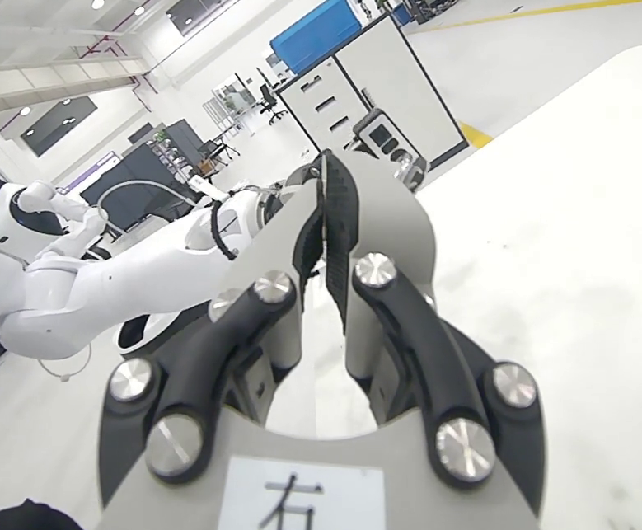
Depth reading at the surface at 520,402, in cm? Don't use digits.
seven centimetres
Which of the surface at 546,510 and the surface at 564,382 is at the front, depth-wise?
the surface at 546,510
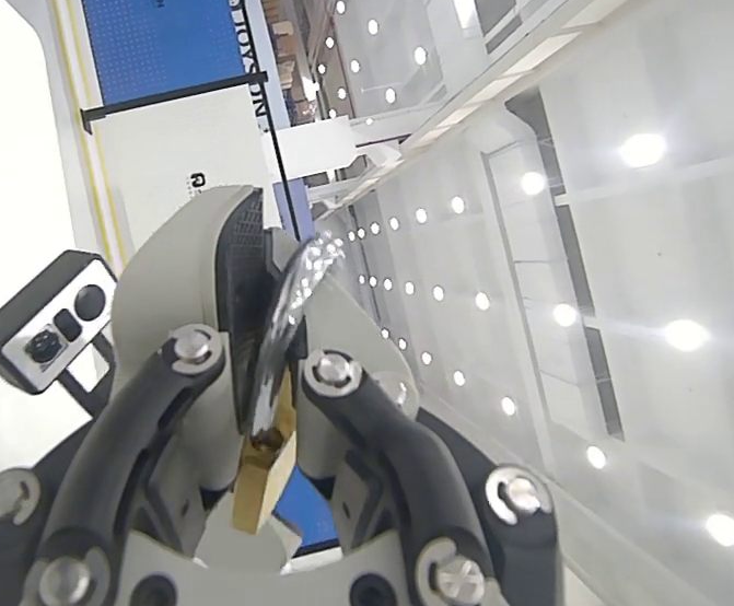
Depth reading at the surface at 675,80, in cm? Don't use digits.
three hundred ninety-eight centimetres
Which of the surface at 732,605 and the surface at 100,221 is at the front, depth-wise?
the surface at 100,221
